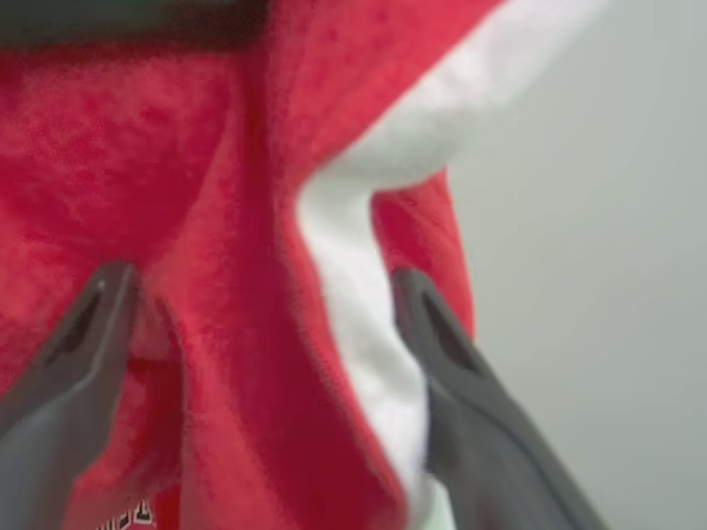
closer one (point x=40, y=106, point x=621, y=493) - point x=40, y=106
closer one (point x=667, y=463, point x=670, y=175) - point x=670, y=175
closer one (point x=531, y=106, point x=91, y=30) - point x=91, y=30
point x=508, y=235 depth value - 0.607 meters
